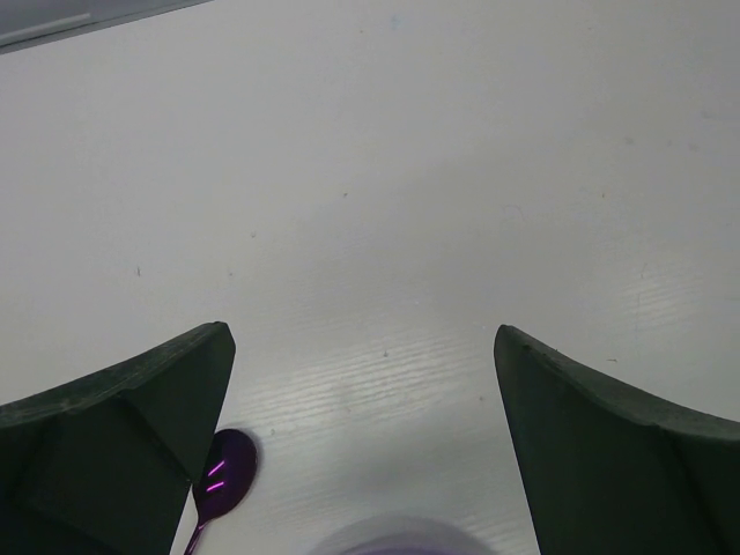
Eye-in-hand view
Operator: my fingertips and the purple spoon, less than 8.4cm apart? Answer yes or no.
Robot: No
